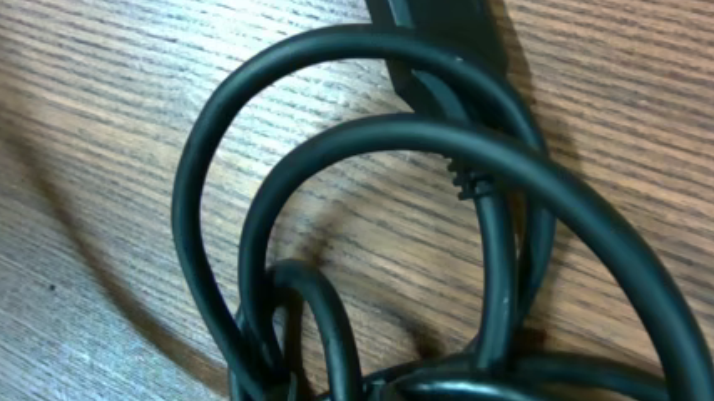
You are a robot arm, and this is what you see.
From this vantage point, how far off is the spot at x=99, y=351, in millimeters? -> Roughly 137 mm.
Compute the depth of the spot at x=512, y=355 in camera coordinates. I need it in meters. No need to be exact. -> I'd estimate 0.10 m.
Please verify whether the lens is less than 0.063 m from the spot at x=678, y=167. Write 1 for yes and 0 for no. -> 0
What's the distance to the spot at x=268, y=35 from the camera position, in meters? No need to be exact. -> Estimated at 0.12 m.
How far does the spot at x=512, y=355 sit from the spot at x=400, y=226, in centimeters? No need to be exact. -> I'd say 3 cm.
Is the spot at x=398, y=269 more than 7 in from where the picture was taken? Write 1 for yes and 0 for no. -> 0
